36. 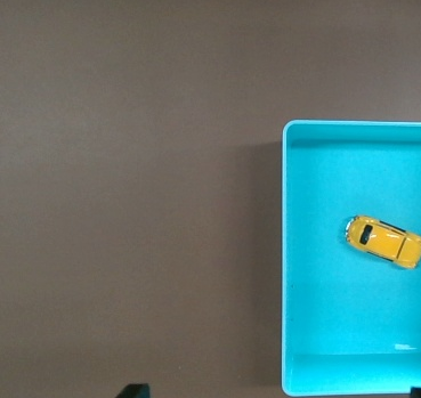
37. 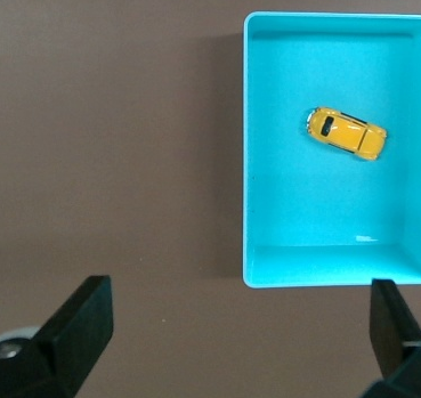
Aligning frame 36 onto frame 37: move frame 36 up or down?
Up

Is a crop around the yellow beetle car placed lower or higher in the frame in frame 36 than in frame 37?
Lower

